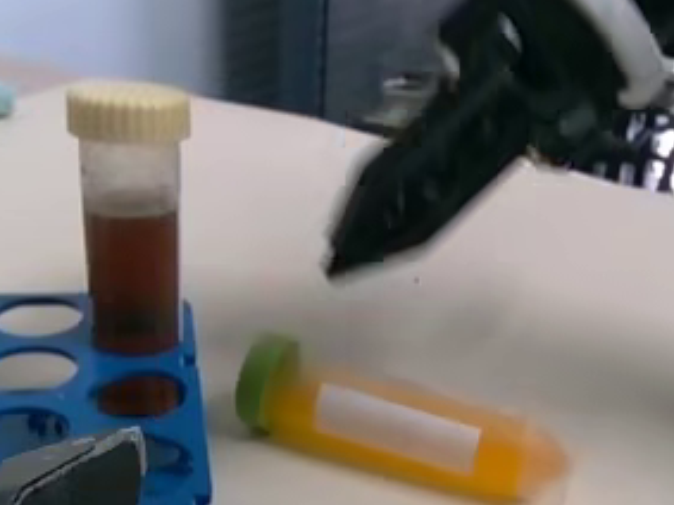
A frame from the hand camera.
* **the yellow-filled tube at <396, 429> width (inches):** 1.2
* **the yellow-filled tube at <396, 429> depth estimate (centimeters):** 31.1
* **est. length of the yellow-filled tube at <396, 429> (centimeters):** 11.3
